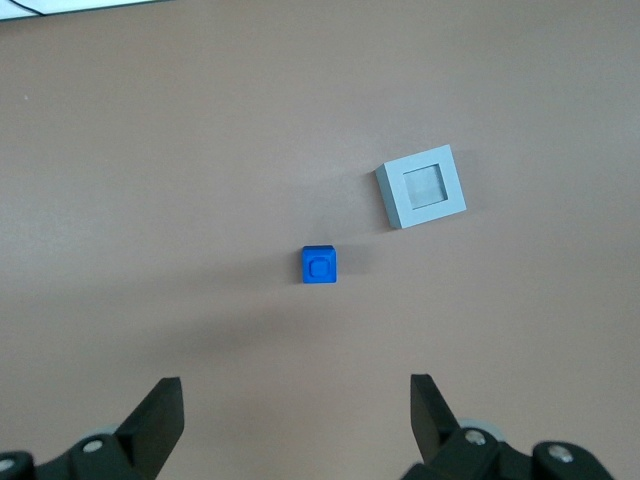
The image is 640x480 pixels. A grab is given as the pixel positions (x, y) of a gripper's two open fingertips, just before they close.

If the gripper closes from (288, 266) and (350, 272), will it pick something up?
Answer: Yes

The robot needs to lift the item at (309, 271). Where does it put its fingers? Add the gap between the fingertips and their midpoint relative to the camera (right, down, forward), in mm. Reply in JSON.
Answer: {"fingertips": [[295, 265], [342, 264]], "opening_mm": 66, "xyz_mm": [-7, 34, 545]}

